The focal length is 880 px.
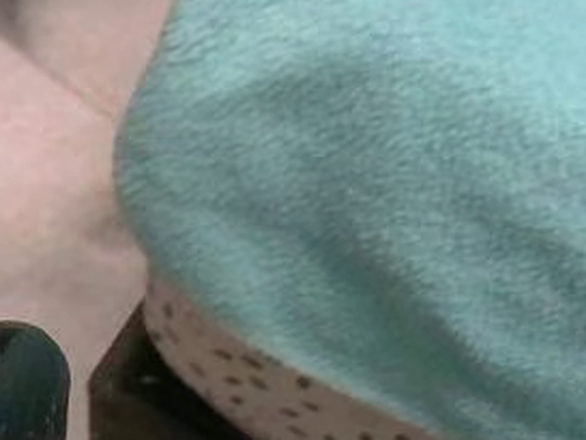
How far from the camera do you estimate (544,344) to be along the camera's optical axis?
20.0cm

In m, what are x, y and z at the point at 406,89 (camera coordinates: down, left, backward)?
(-0.028, -0.025, -0.195)

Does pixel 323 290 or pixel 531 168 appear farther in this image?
pixel 323 290

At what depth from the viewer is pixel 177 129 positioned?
0.205m

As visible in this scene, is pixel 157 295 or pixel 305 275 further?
pixel 157 295

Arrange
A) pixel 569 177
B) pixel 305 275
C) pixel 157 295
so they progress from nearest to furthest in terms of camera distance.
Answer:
pixel 569 177 < pixel 305 275 < pixel 157 295

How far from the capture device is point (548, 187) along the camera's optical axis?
0.628 ft

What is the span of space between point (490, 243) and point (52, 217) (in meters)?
0.494

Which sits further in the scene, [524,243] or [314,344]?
[314,344]

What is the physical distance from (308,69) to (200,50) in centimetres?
2.5

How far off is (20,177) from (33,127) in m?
0.047

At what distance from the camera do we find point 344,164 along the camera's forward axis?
0.658 feet

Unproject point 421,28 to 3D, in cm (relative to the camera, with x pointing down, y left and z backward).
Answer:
(-4.1, -2.8, -19.7)

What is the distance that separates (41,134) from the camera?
2.234 ft

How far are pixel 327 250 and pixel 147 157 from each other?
48 millimetres

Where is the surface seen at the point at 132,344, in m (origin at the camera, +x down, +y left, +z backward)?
(0.055, 0.070, -0.377)

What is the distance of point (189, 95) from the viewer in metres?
0.203

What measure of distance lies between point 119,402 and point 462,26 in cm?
23.7

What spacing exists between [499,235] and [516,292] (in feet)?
0.047

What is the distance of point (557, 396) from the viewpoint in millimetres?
204

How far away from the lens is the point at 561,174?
191 millimetres

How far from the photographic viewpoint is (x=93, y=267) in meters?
0.624

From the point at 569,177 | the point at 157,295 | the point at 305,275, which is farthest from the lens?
the point at 157,295
